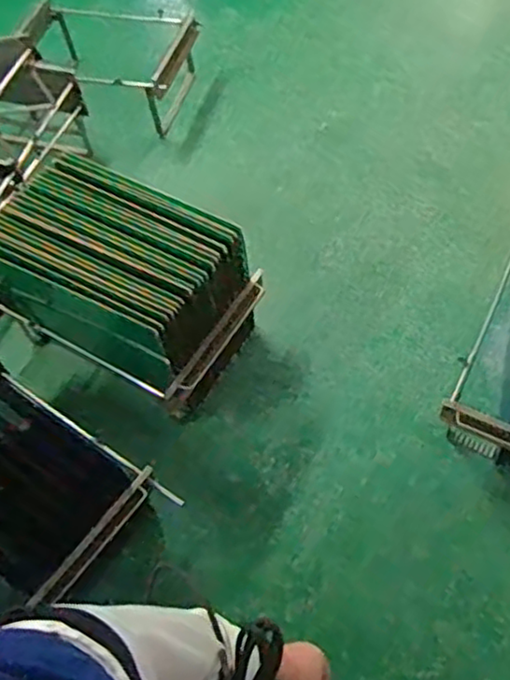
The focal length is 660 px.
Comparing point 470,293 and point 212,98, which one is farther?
point 212,98

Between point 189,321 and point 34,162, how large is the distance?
107.1 centimetres

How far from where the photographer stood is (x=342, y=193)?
230.5cm

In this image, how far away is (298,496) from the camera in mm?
1687

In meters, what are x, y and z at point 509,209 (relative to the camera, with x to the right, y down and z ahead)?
(0.874, -0.448, 2.212)

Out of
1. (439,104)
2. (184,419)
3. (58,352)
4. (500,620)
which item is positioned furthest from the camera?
(439,104)

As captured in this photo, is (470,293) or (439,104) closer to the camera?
(470,293)

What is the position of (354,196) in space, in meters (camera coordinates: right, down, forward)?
(0.348, -0.501, 2.292)

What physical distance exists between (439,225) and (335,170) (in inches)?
17.15

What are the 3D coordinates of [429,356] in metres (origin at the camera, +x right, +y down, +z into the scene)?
(0.509, 0.048, 1.908)

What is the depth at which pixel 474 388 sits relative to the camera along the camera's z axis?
1.808 meters

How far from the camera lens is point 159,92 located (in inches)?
95.24

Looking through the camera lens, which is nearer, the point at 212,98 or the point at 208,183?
the point at 208,183

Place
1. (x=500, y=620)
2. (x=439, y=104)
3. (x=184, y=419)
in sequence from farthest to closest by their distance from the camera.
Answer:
(x=439, y=104) > (x=184, y=419) > (x=500, y=620)

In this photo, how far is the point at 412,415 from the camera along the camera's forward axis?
1.798 meters

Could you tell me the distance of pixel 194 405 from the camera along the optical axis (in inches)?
74.12

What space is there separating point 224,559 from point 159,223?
2.726ft

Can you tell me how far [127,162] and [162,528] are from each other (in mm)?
1489

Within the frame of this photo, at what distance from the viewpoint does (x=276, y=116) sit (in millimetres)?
2591

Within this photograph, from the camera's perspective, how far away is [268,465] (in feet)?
5.761

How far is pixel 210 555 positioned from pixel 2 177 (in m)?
1.314

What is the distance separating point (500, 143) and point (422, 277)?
776 millimetres

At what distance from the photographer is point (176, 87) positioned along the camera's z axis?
270.3 cm
